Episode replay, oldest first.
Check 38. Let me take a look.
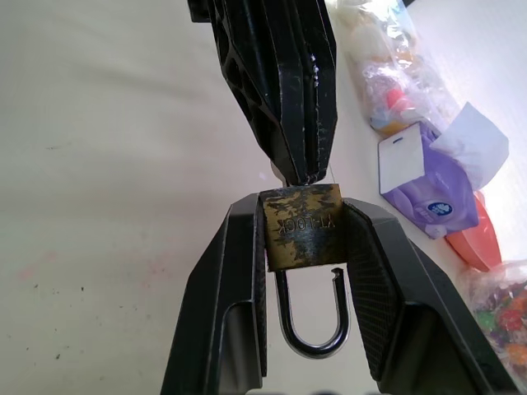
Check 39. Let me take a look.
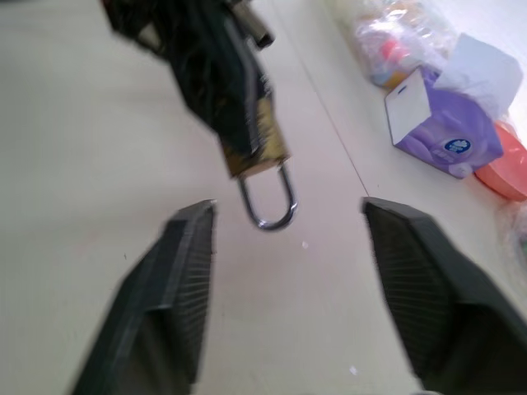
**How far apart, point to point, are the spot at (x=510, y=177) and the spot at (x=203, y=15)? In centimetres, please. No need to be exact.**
42 centimetres

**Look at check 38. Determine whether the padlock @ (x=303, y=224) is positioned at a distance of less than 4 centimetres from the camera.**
no

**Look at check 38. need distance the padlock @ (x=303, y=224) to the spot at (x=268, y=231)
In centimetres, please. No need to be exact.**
1 centimetre

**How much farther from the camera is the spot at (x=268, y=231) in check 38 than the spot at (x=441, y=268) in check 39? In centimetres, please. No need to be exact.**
3 centimetres

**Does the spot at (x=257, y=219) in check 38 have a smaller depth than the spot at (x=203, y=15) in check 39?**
yes

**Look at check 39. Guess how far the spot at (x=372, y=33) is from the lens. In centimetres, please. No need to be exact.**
40 centimetres

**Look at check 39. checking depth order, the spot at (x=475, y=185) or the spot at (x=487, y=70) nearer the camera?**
the spot at (x=487, y=70)

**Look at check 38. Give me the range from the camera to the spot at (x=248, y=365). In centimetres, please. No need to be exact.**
6 centimetres

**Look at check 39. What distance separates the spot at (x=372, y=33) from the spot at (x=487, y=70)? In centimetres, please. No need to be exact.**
14 centimetres

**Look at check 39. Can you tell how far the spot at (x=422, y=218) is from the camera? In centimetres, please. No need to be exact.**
7 centimetres

